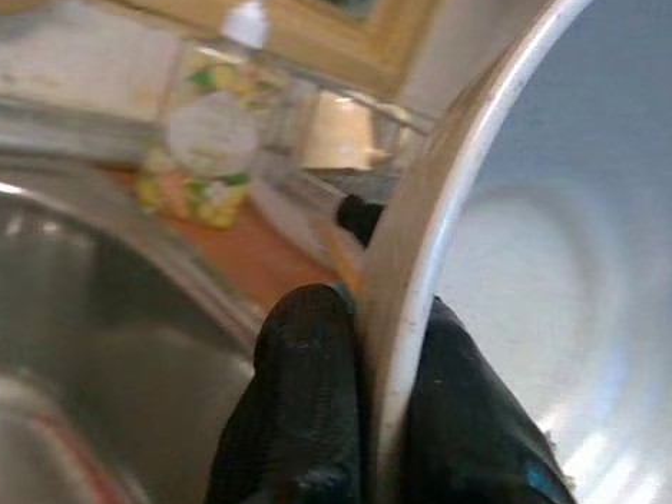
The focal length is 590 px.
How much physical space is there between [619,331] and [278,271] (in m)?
0.28

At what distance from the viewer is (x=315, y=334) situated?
7.1 centimetres

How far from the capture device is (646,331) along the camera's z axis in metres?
0.16

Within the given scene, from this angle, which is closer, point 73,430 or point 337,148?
point 73,430

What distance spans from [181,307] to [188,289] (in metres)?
0.01

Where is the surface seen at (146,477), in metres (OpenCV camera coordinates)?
(-0.117, 0.140, 0.350)

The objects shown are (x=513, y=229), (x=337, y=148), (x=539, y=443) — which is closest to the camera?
(x=539, y=443)

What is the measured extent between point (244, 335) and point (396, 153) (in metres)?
0.29

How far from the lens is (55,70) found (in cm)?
42.7

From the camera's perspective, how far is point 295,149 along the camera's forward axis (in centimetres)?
55.7

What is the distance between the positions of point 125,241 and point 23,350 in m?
0.11

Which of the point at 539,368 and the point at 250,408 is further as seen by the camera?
the point at 539,368

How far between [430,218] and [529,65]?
0.069 ft

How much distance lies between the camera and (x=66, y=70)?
433 mm

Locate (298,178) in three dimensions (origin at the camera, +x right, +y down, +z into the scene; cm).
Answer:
(-3.4, -6.5, 52.3)

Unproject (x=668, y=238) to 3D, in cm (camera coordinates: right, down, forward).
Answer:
(8.8, -0.3, 15.6)

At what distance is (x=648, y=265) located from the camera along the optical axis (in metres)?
0.16

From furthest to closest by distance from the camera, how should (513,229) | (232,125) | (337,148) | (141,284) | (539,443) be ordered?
(337,148) > (232,125) > (141,284) > (513,229) > (539,443)

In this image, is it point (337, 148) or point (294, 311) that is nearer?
point (294, 311)

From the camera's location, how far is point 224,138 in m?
0.41

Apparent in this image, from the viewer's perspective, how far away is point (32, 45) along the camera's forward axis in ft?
1.33

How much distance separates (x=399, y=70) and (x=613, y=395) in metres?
0.65

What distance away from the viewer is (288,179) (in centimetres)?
51.9
